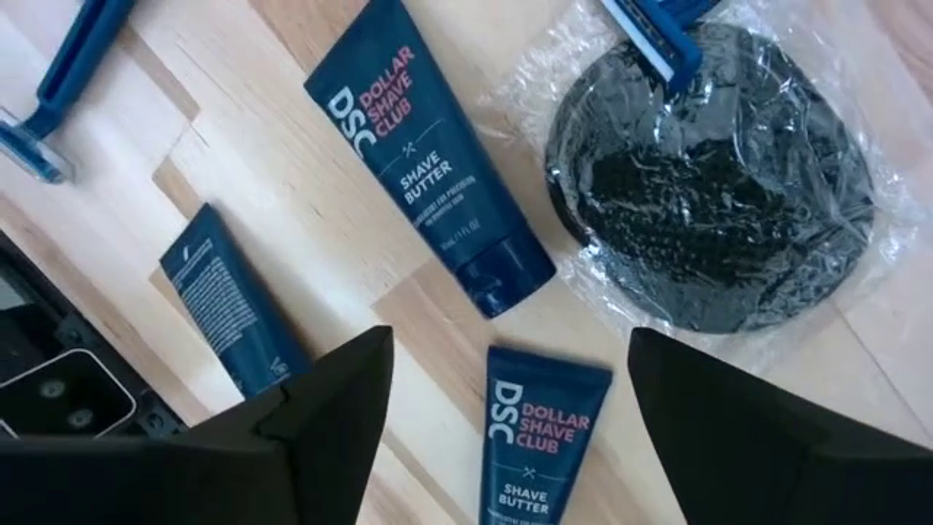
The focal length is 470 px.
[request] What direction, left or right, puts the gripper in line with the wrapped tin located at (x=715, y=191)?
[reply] right
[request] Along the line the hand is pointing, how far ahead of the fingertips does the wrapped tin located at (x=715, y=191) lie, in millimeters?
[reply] approx. 26 millimeters
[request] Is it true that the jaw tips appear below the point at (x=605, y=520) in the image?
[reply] no
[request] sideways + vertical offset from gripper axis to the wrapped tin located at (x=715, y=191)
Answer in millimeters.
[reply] 54 millimeters right, then 30 millimeters up
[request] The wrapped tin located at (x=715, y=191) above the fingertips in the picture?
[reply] yes
